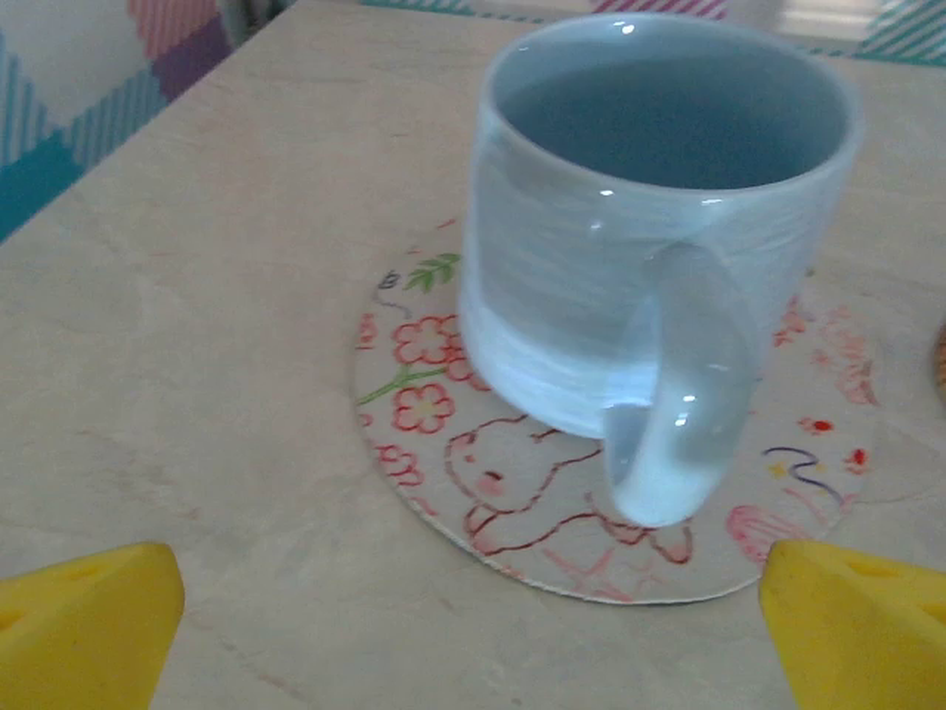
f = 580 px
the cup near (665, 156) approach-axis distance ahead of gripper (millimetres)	121
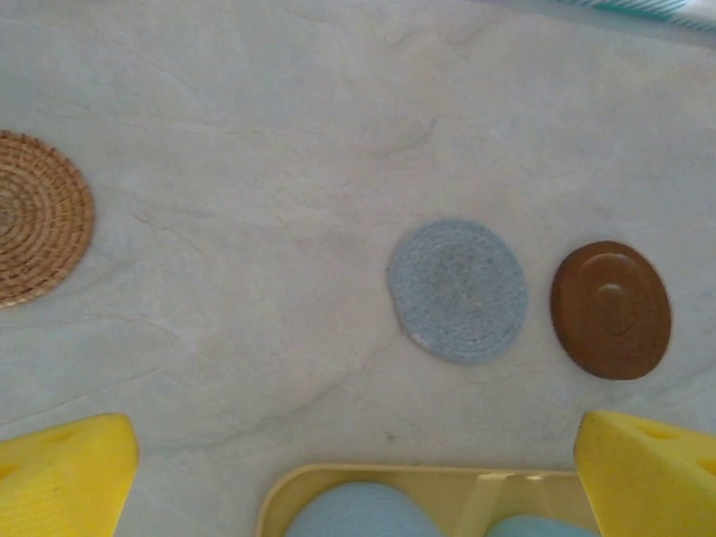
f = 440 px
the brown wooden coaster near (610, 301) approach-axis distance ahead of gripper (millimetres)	232
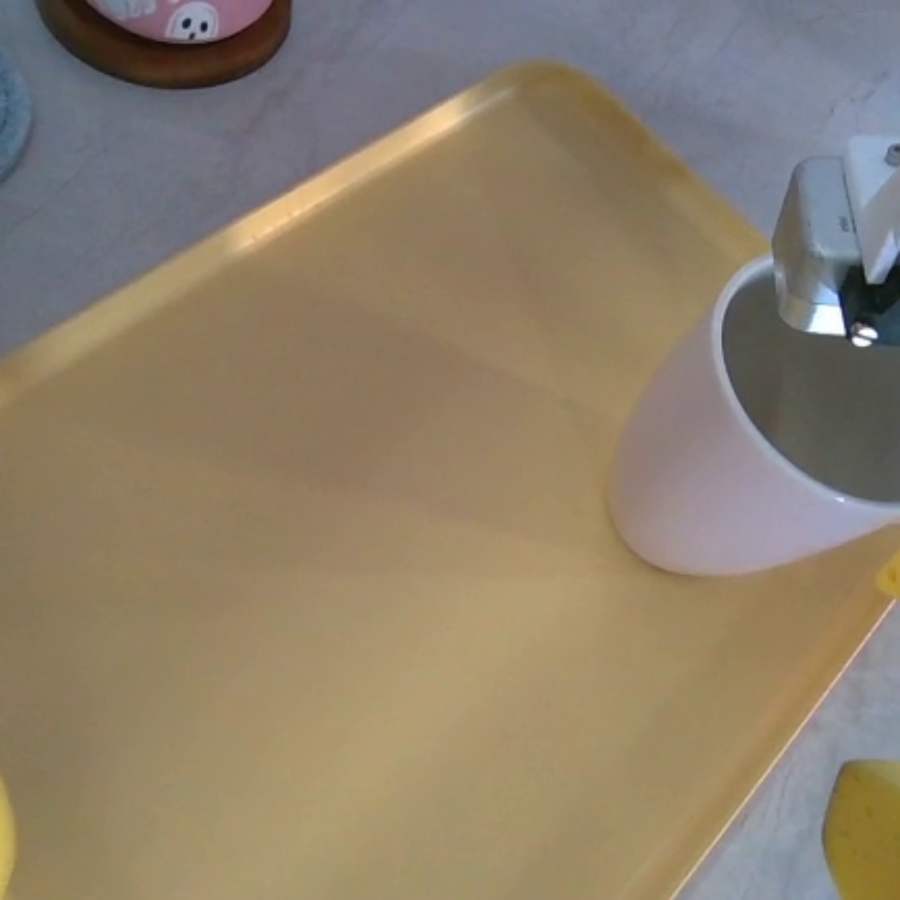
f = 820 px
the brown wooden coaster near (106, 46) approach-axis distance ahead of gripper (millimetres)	306
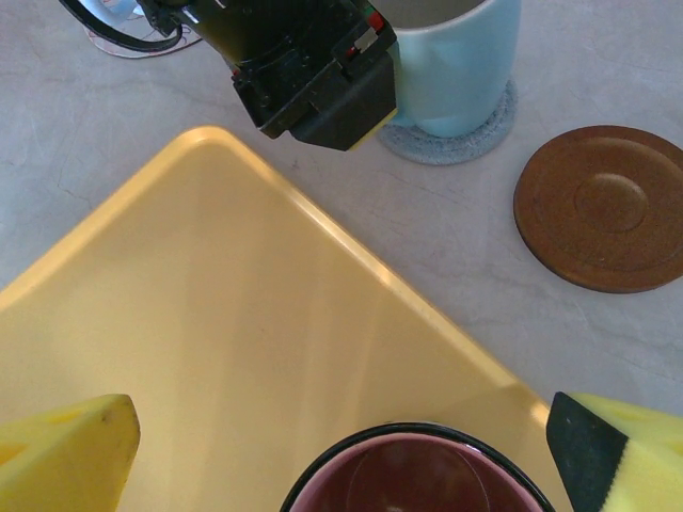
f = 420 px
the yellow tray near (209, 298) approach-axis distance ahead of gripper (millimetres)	170
